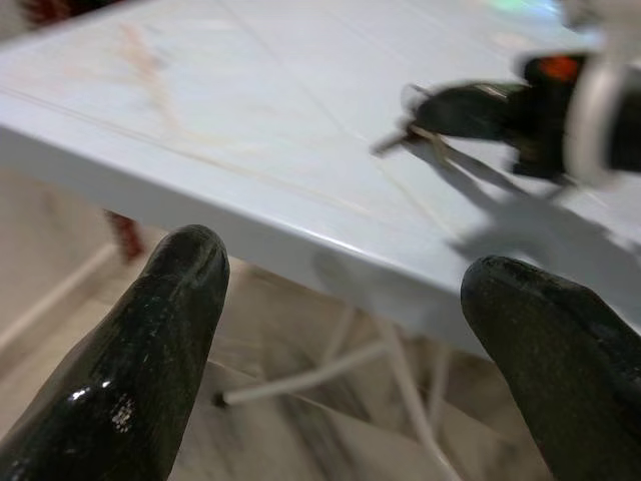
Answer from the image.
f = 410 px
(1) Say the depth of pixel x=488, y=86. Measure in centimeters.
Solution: 22.0 centimetres
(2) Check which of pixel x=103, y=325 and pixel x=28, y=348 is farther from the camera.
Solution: pixel x=28, y=348
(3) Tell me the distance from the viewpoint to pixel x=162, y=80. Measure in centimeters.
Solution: 32.6 centimetres
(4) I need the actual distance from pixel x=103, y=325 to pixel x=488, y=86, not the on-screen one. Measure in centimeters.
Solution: 22.2 centimetres
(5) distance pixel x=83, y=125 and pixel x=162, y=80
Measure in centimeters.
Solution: 8.0 centimetres
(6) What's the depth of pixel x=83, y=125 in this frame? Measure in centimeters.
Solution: 27.4 centimetres
